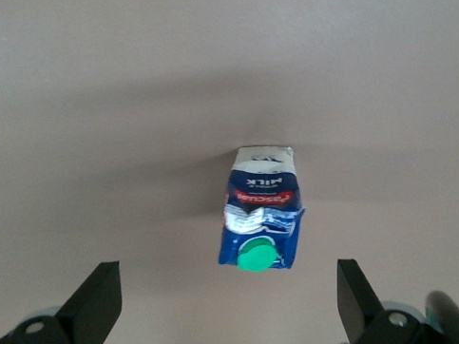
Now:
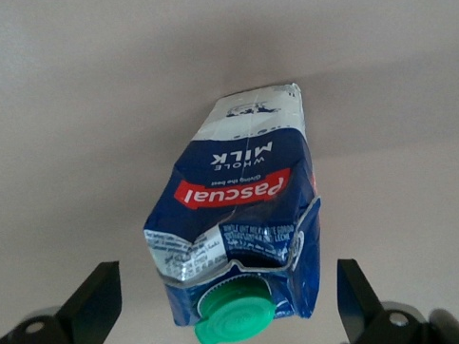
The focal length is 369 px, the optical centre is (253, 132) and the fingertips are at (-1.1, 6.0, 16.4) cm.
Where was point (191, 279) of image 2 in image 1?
[244, 231]
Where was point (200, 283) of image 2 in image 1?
[248, 233]
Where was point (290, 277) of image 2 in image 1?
[288, 240]
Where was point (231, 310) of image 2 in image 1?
[258, 250]
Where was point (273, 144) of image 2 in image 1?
[282, 179]
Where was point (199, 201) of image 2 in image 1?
[244, 199]
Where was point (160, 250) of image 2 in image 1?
[233, 214]
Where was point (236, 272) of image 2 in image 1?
[264, 232]
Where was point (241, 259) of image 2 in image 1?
[268, 226]
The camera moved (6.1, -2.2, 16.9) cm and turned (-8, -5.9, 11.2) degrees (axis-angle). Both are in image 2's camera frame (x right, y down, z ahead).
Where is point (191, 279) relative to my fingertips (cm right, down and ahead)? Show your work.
Same point in image 1: (244, 231)
Lens distortion: small
Corrected for the turn = (244, 231) rotated by (8, 5.9, -11.2) degrees = (296, 174)
Shift in x = 296 - 191 = 105 px
Pixels from centre = 296 - 253 = 43 px
Depth = (focal length * move right - pixels from centre * move ahead) / shift = (369 * 6.1 - 43 * 16.9) / 105 = (2250.9 - 726.7) / 105 = 1524.2 / 105 = 14.5 cm
Right of the camera = (x - centre x) * depth / focal length = (191 - 253) * 14.5 / 369 = -2.4 cm
Down from the camera = (y - centre y) * depth / focal length = (279 - 132) * 14.5 / 369 = 5.8 cm
Offset = (right, down, depth) - fingertips = (-2.4, 5.8, 14.5) - (-1.1, 6.0, 16.4) = (-1.3, -0.2, -1.9) cm
Would closing now pinch that exact spot? yes
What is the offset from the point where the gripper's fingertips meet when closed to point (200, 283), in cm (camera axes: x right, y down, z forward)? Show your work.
Same point in image 1: (248, 233)
Lens distortion: small
Corrected for the turn = (248, 233) rotated by (8, 5.9, -11.2) degrees = (300, 175)
Shift in y = 175 - 283 = -108 px
Pixels from centre = 175 - 132 = 43 px
Depth = (focal length * move down - pixels from centre * move ahead) / shift = (369 * (-2.2) - 43 * 16.9) / (-108) = (-811.8 - 726.7) / (-108) = -1538.5 / (-108) = 14.2 cm
Right of the camera = (x - centre x) * depth / focal length = (200 - 253) * 14.2 / 369 = -2.0 cm
Down from the camera = (y - centre y) * depth / focal length = (283 - 132) * 14.2 / 369 = 5.8 cm
Offset = (right, down, depth) - fingertips = (-2.0, 5.8, 14.2) - (-1.1, 6.0, 16.4) = (-0.9, -0.2, -2.2) cm
Would closing now pinch that exact spot? yes
